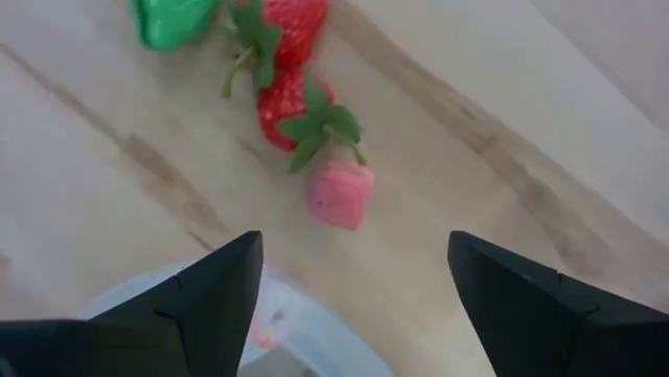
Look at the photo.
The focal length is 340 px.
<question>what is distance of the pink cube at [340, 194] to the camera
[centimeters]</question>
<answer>13.8</answer>
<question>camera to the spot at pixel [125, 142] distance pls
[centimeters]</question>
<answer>16.9</answer>
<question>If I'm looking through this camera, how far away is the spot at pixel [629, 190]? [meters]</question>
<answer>0.144</answer>
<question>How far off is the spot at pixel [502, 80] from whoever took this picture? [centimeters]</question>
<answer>14.1</answer>
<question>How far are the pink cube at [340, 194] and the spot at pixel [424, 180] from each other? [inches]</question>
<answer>1.7</answer>
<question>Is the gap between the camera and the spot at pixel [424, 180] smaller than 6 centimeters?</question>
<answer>no</answer>
